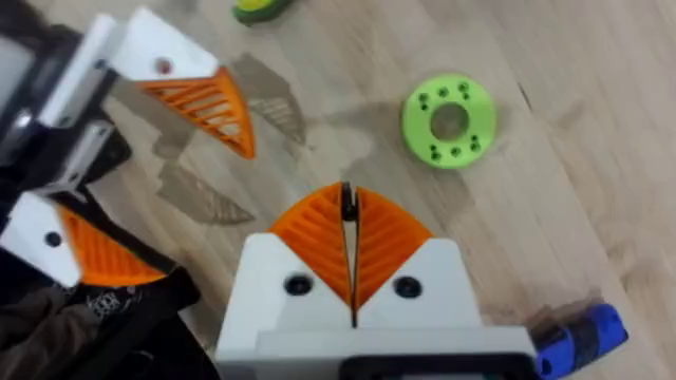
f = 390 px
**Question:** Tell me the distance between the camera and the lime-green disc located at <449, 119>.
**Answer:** 38.4 cm

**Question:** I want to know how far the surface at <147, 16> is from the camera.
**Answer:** 21.9 cm

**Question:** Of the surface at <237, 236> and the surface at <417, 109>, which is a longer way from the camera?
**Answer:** the surface at <237, 236>

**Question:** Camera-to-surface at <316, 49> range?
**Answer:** 38.1 cm

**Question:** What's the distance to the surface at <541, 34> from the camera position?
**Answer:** 36.6 cm

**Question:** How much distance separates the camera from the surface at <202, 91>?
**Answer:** 23.5 cm

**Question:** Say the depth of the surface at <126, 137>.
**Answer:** 41.2 cm

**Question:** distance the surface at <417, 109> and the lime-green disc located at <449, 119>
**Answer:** 3.8 cm

